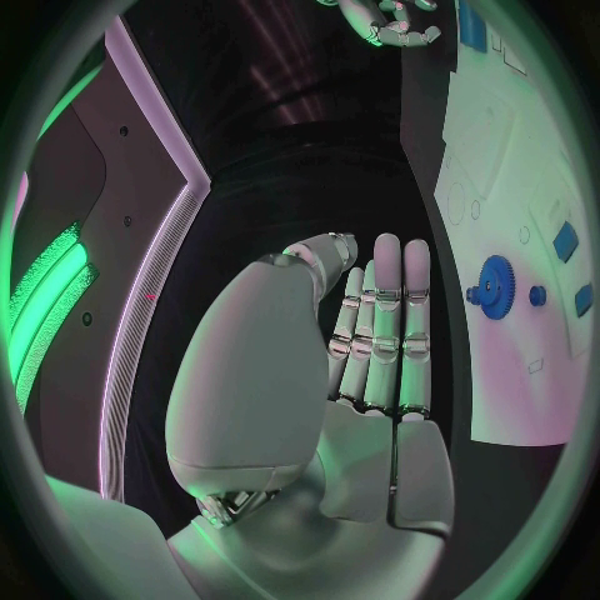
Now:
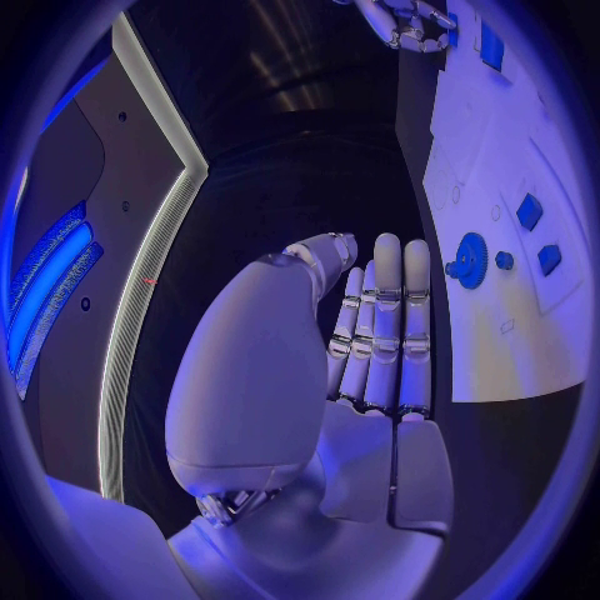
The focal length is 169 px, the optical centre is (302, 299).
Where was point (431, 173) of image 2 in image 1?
[445, 184]
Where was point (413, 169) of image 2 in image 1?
[422, 179]
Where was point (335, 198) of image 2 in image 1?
[339, 212]
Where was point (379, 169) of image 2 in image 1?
[384, 180]
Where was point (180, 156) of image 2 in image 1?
[182, 172]
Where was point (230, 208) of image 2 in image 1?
[232, 223]
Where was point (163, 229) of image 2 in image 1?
[165, 244]
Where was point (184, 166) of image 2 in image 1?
[186, 181]
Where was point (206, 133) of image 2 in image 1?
[208, 147]
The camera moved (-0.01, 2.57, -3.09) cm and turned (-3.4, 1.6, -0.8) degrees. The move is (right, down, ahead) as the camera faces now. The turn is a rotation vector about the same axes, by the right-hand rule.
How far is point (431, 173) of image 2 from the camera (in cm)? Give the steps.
Match in image 1: (445, 184)
Lens distortion: too large to triangulate
Depth ≈ 26.0 cm
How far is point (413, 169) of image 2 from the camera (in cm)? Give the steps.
Match in image 1: (422, 179)
Lens distortion: too large to triangulate
Depth ≈ 36.6 cm
